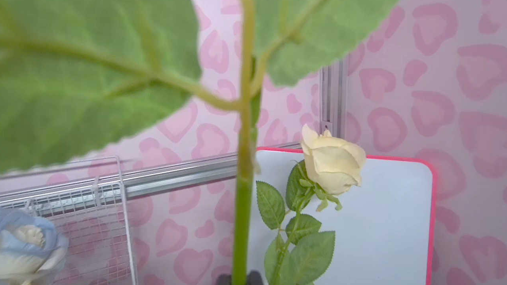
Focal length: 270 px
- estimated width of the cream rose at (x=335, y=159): 6.2 cm.
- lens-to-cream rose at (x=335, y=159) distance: 28.5 cm.
